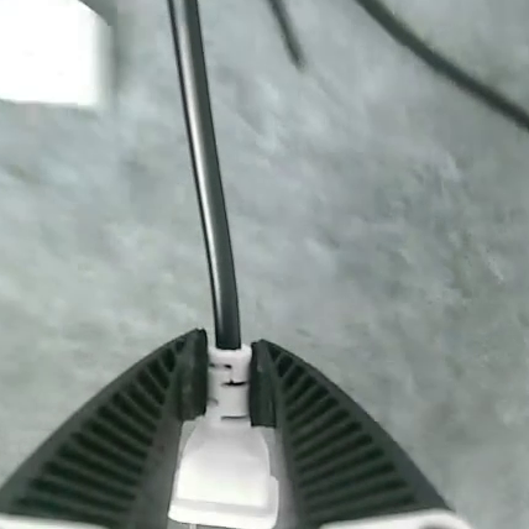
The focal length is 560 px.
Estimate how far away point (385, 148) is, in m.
0.215
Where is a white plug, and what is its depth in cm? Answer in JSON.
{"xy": [225, 467], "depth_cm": 12.8}
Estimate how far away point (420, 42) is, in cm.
21.0
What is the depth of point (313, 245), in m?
0.218
